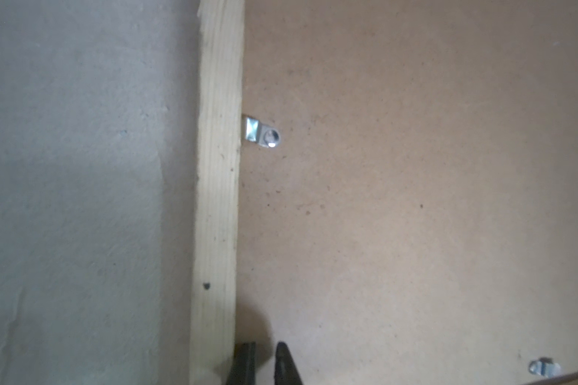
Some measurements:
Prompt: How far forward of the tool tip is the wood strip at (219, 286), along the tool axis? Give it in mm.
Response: 11 mm in the pointing direction.

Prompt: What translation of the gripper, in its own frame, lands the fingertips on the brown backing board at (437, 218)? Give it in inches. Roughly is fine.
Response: Move the gripper 4 in right, 1 in up and 2 in forward.

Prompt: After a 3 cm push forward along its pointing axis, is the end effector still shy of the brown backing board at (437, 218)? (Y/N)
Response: Y

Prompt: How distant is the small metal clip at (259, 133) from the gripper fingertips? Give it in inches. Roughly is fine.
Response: roughly 3 in

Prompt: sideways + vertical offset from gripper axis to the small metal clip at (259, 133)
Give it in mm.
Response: In gripper coordinates, pointing the fingers straight at the small metal clip at (259, 133) calls for a shift of 1 mm left and 70 mm up.

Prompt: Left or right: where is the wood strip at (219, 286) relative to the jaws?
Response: Confirmed: left.

